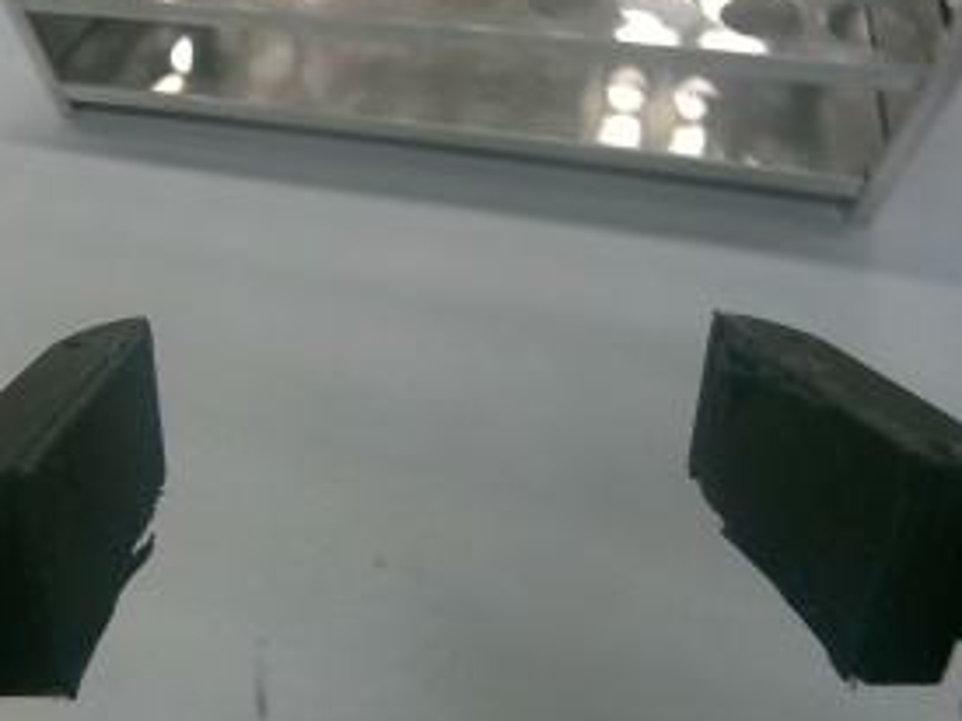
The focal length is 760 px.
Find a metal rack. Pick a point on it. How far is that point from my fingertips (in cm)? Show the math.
Where the fingertips would meet: at (433, 415), depth ≈ 11.2 cm
Metal rack: at (736, 68), depth ≈ 17.3 cm
Ahead = object depth − fingertip depth = 17.3 − 11.2 = 6.1 cm
Right of the fingertips ≈ 7.4 cm
Down from the fingertips ≈ -7.6 cm
Total distance = √(ahead² + right² + down²) = √(6.1² + 7.4² + (-7.6)²) = 12.2 cm
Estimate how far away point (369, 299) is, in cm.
19.3
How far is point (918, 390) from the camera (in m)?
0.165
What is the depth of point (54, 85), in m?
0.239
